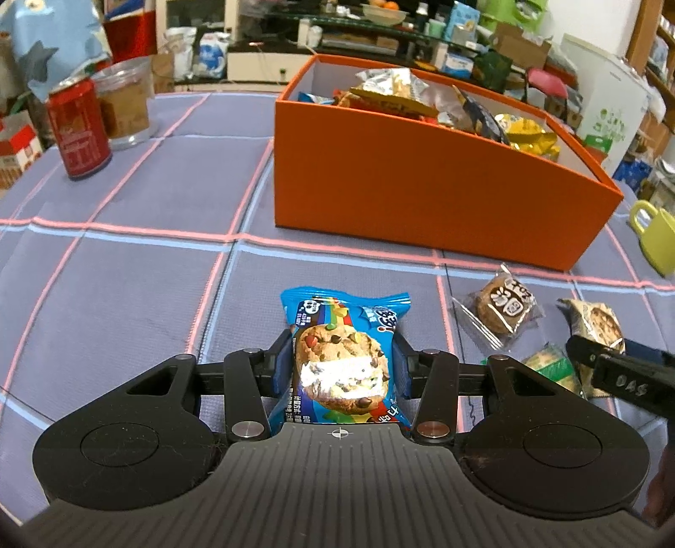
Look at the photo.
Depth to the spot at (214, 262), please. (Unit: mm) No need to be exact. About 212 millimetres.
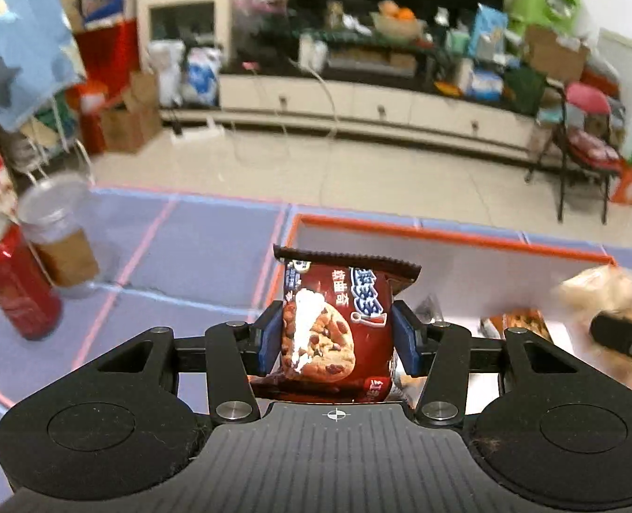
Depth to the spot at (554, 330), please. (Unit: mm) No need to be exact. About 286 millimetres.
